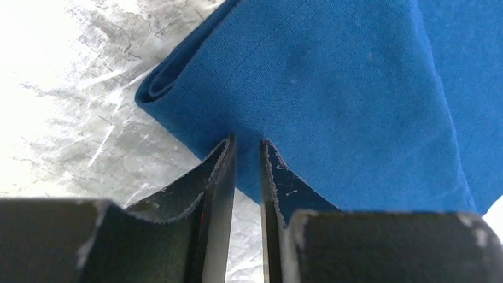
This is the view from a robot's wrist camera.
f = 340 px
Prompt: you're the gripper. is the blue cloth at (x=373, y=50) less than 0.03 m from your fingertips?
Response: no

